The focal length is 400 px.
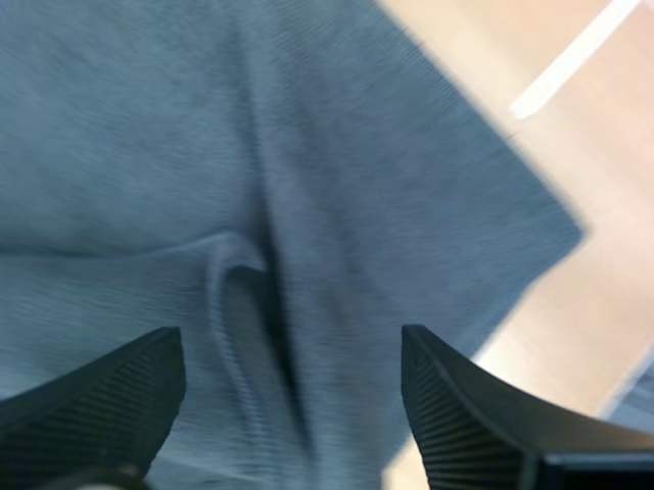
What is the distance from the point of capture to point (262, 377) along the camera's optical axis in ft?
0.605

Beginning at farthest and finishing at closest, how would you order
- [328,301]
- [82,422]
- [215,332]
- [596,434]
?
[328,301], [215,332], [82,422], [596,434]

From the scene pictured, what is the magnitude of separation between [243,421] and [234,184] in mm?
111

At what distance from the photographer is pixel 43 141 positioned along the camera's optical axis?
182mm

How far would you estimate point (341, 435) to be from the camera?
192mm

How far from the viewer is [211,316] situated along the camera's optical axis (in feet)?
0.575

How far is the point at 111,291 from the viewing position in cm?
17.6

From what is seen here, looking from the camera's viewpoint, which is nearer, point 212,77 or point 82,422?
point 82,422

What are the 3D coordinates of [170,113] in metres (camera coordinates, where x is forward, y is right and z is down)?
(0.190, -0.079, -0.062)

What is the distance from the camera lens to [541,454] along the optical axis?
0.049 metres

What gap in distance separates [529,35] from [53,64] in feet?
0.800

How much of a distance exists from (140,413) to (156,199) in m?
0.115

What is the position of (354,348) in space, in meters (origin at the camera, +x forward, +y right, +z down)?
(0.196, 0.010, 0.052)

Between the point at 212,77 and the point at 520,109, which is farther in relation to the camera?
the point at 520,109

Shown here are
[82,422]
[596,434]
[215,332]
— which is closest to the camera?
[596,434]

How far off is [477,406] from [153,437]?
0.277 ft

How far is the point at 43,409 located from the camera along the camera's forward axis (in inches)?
2.74

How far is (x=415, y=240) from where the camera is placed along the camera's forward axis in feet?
0.669

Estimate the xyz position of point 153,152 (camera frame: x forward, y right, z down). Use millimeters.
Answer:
(188, -86, -43)

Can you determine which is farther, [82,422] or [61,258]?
[61,258]

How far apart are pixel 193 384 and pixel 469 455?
137mm

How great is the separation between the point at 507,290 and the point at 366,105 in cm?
12.2

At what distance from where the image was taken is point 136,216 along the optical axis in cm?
18.5
